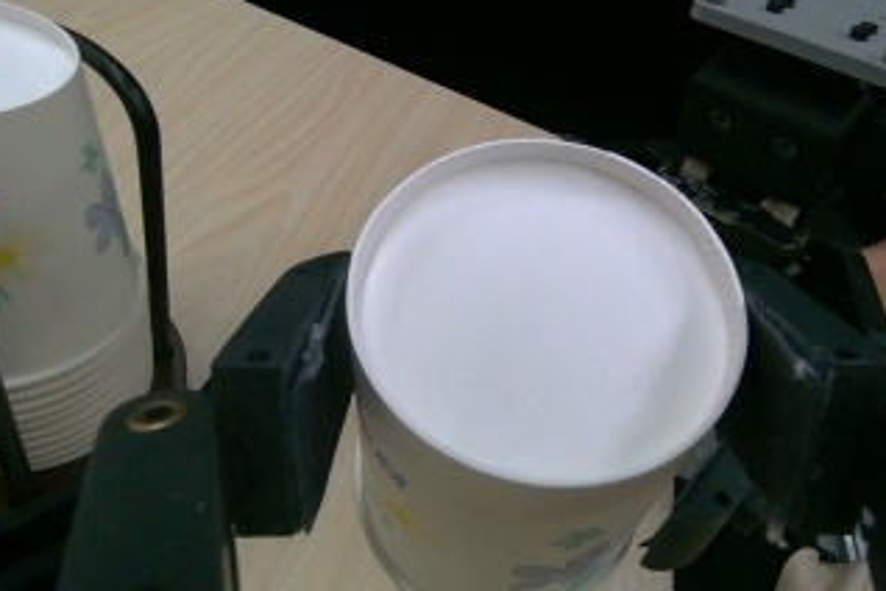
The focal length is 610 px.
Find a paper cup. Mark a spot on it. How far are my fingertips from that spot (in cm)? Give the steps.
Where the fingertips would meet: at (517, 296), depth ~ 11.4 cm
Paper cup: at (544, 299), depth ~ 8.2 cm
Forward = object depth - fingertip depth = 8.2 - 11.4 = -3.2 cm
Right of the fingertips ~ 0.1 cm
Down from the fingertips ~ -0.2 cm
Distance = sqrt(forward**2 + right**2 + down**2) = sqrt((-3.2)**2 + 0.1**2 + (-0.2)**2) = 3.2 cm
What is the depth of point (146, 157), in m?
0.174
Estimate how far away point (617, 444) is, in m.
0.073
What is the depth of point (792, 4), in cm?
15.4
